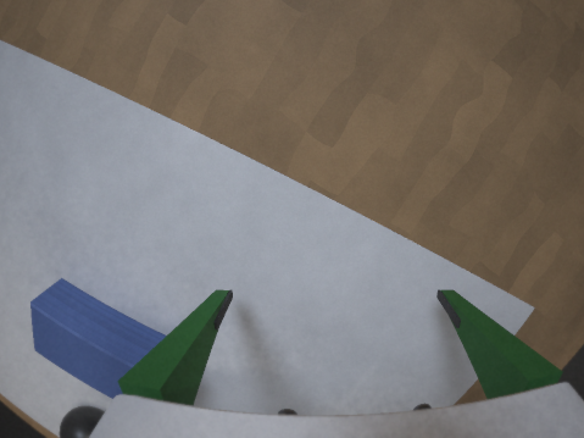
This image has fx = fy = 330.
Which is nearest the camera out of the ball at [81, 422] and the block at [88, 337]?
block

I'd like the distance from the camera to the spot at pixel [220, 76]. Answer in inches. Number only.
5.9

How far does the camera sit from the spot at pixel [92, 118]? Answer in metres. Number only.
0.157

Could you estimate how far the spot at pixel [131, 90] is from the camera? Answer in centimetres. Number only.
15.3

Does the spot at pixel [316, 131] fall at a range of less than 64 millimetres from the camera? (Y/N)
N

